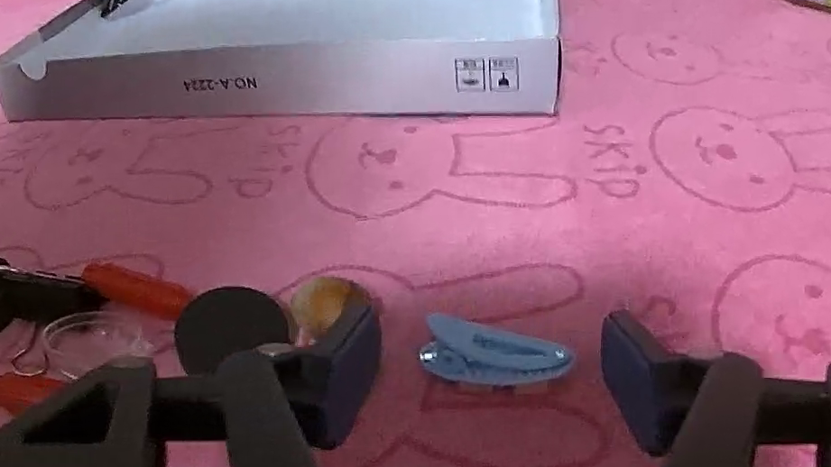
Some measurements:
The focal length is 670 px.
Suppose another picture is butted against this photo's right edge. Is the black disc nearer that shared border than the opposite edge?
A: yes
B: no
B
Which way should the black disc slide to get farther from the centre of the photo, left or right?
A: right
B: left
B
